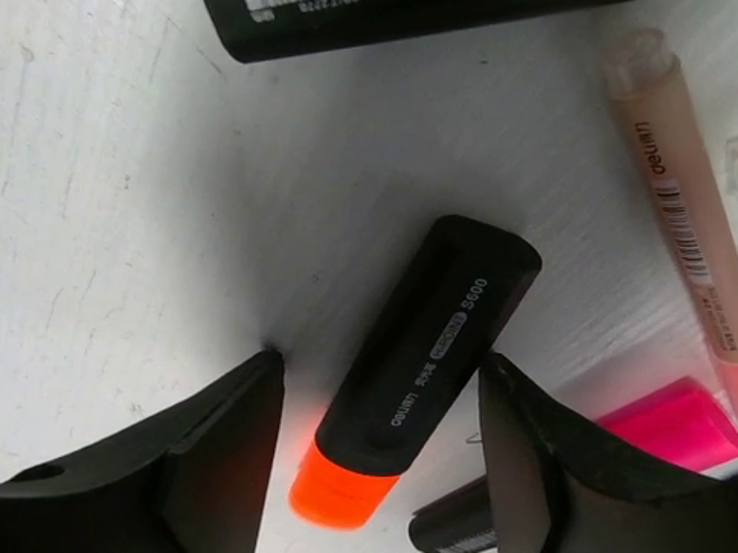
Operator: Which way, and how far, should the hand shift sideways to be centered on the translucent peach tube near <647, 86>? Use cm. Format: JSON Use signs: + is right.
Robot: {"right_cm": 4.5}
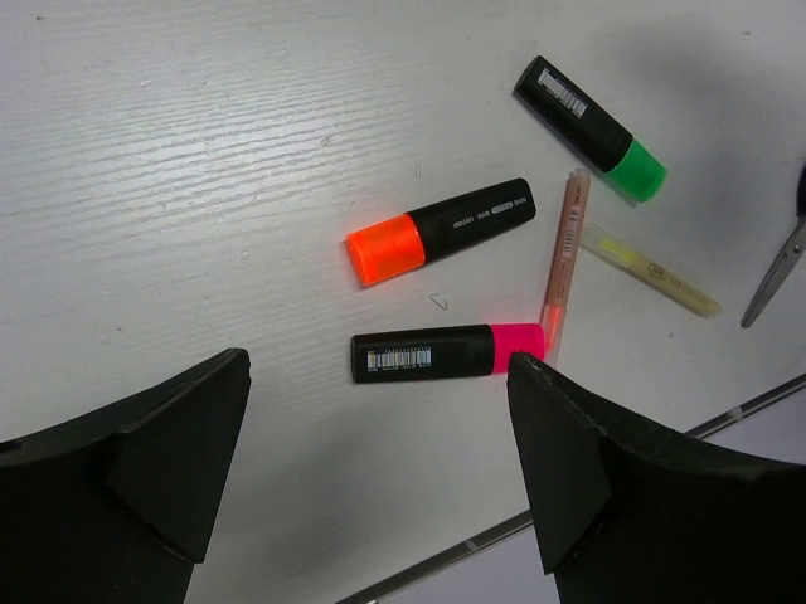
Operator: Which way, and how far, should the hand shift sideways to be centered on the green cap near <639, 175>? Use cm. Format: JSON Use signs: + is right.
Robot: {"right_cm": 14.7}
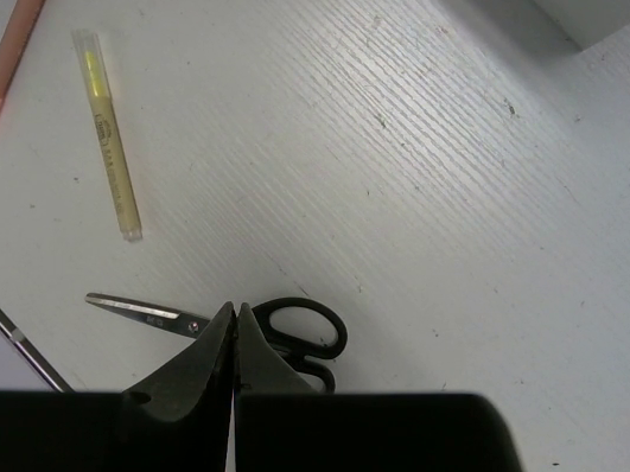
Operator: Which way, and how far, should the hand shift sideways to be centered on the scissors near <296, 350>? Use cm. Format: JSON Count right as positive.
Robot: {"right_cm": 2.9}
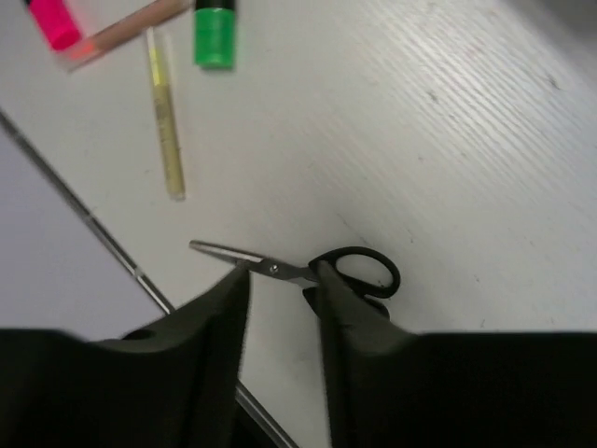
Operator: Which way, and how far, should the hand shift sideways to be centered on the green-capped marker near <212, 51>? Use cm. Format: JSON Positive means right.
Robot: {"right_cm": -5.0}
